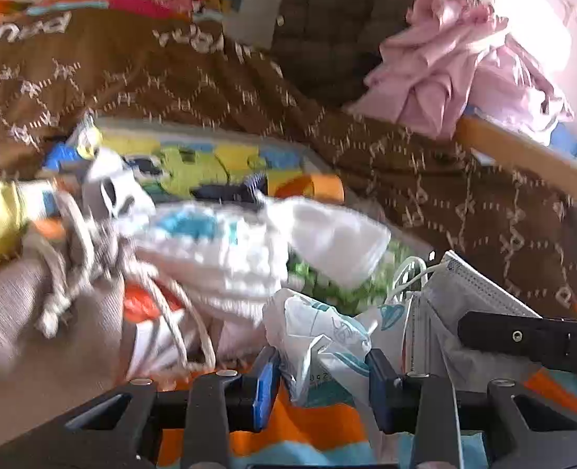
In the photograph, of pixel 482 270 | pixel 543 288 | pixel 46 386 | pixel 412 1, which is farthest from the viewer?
pixel 412 1

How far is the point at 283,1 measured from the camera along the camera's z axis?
36.70 inches

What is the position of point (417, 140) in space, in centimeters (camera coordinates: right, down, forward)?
(21.0, -15.8, 61.1)

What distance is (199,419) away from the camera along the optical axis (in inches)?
3.00

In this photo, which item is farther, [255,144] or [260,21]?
[260,21]

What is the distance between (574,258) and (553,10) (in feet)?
6.759

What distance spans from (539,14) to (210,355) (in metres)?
2.214

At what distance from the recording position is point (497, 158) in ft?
1.980

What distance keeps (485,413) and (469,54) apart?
76.0cm

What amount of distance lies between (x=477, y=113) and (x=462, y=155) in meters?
0.168

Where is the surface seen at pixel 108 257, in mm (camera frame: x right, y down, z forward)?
(-87, 10, 176)

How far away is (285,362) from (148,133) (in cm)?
50.7

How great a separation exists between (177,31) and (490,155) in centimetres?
65.6

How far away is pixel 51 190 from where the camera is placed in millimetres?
249

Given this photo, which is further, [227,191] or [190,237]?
[227,191]

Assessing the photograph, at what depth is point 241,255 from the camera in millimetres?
239

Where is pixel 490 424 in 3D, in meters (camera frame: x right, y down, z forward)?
(0.048, 0.045, 0.077)

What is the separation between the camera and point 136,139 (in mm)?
541

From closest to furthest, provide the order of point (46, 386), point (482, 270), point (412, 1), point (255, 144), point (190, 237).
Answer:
point (46, 386)
point (190, 237)
point (482, 270)
point (255, 144)
point (412, 1)

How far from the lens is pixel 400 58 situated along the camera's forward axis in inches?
28.91

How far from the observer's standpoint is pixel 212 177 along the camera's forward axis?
51.1 centimetres

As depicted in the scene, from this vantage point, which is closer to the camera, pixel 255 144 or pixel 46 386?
pixel 46 386

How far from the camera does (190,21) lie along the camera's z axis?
0.744m
